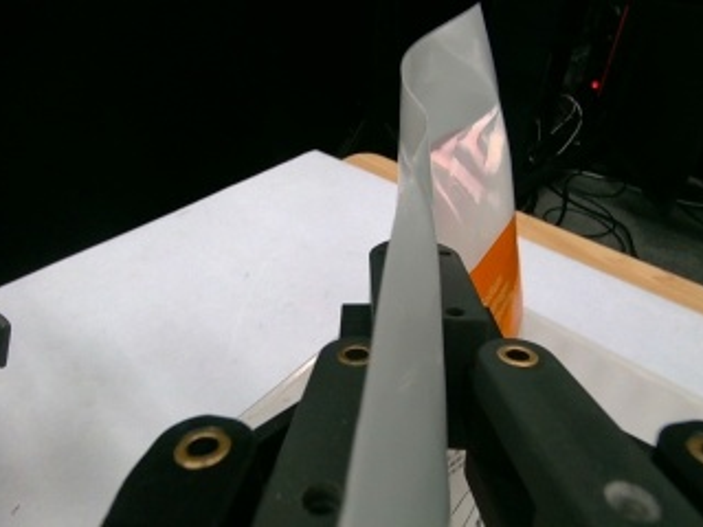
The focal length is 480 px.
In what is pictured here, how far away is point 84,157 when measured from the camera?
35.42 inches

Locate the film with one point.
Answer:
[453, 143]

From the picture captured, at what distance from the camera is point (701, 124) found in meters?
1.209

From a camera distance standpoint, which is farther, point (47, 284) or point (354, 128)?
point (354, 128)

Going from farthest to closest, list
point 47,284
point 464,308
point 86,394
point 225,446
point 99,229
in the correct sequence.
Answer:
1. point 99,229
2. point 47,284
3. point 86,394
4. point 464,308
5. point 225,446

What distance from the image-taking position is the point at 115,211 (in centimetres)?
98.8

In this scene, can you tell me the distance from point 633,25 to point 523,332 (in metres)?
1.709

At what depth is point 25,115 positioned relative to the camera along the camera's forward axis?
0.805 m

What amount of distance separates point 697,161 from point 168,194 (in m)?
1.361

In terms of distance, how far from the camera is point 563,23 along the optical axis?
1.480 metres

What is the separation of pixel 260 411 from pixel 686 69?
1.559 metres

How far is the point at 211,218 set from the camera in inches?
16.07

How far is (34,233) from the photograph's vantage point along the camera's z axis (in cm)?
89.1

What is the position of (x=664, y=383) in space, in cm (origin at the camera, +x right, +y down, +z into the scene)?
(17.8, 6.8, 26.4)

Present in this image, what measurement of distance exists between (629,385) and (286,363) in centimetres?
19.6

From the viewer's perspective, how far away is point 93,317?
31.9cm

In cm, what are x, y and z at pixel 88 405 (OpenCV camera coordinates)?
(-14.4, 7.8, 26.6)

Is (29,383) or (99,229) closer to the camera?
(29,383)
